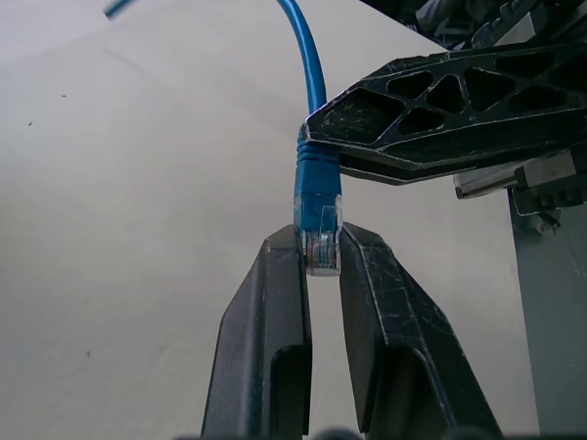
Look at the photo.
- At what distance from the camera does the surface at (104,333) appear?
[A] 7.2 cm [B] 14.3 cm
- [B]
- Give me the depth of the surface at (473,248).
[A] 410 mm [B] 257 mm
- [B]
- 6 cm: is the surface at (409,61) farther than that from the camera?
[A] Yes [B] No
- [A]
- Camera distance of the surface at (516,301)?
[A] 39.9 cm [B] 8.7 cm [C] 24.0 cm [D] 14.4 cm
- [C]
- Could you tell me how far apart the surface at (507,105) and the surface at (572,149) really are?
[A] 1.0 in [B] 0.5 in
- [A]
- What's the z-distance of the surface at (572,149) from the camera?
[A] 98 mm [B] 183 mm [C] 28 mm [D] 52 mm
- [A]
